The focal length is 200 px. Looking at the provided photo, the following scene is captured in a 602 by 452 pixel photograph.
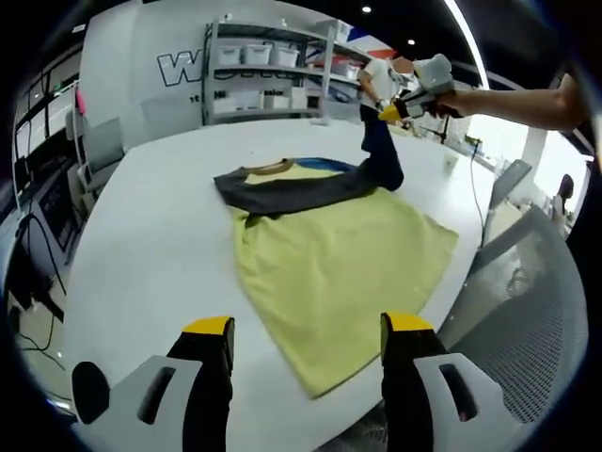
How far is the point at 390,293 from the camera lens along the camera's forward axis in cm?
21.3

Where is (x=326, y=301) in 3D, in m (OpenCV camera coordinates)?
(0.023, 0.080, 0.200)

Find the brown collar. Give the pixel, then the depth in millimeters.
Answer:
[272, 169], 440 millimeters

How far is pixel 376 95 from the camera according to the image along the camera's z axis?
4.727ft

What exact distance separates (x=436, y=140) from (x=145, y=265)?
8.045 ft

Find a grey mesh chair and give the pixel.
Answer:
(527,319)

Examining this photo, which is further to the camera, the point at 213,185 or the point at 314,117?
the point at 314,117

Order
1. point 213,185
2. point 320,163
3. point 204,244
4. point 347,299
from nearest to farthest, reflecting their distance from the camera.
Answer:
point 347,299
point 204,244
point 213,185
point 320,163

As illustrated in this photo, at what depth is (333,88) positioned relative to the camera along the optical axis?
3057 millimetres

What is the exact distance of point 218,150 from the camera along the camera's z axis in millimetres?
571

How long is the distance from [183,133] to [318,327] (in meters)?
1.078

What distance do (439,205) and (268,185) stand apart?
0.405m

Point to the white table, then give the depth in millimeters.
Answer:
[151,246], 231 millimeters

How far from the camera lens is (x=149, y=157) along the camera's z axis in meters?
0.537

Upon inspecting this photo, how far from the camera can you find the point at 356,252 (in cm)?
26.2

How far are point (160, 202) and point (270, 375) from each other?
35.8cm

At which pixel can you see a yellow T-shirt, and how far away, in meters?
[329, 264], 0.241 meters

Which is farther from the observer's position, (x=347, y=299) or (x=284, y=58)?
(x=284, y=58)

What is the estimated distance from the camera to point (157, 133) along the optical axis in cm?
126.1

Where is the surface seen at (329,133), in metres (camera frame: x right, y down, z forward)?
(0.121, -0.447, 0.888)

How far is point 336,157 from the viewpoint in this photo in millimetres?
581
